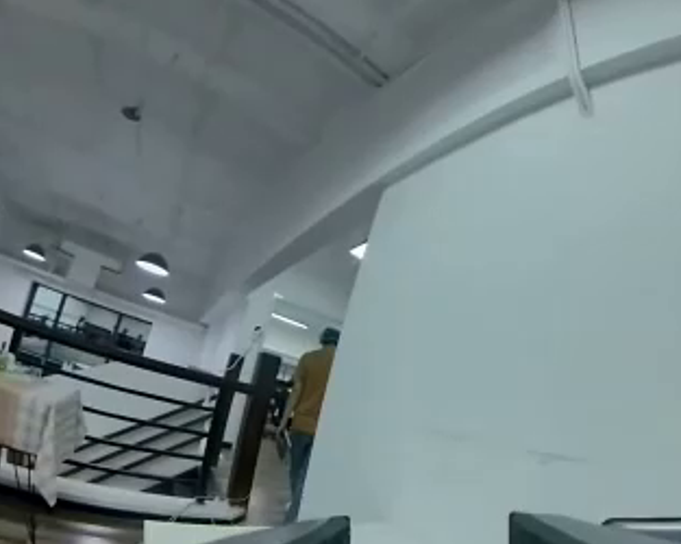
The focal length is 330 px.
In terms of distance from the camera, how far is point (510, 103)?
1065 millimetres

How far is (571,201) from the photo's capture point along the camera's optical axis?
72.4cm

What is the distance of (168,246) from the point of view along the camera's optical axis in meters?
6.56

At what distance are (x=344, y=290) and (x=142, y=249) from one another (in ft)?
15.61

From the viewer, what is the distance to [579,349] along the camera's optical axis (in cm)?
52.7

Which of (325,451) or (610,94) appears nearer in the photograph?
(610,94)

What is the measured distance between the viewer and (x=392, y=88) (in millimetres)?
2467

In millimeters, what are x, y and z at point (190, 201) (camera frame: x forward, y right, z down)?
(5462, -2397, -1168)

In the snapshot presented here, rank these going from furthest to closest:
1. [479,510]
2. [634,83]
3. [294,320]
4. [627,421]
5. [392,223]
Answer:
1. [294,320]
2. [392,223]
3. [634,83]
4. [479,510]
5. [627,421]

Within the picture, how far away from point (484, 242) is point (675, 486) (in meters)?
0.80

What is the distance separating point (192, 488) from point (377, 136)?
2.94 m

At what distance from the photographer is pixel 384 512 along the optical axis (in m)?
0.77

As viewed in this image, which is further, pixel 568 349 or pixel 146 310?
pixel 146 310

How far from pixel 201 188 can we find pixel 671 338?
5507 mm

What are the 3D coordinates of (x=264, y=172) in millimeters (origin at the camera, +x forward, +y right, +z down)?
(4374, -972, -1251)

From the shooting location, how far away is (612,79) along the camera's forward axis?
30.79 inches

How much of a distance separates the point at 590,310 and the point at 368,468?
2.646 ft

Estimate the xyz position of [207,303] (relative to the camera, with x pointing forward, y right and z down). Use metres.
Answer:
(6.389, -2.520, 0.523)

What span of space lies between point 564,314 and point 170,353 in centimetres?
678.0

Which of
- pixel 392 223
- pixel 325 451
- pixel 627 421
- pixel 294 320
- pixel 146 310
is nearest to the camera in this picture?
pixel 627 421

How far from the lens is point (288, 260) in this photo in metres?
3.26

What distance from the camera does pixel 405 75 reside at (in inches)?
94.44

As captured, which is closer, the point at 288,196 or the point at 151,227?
the point at 288,196
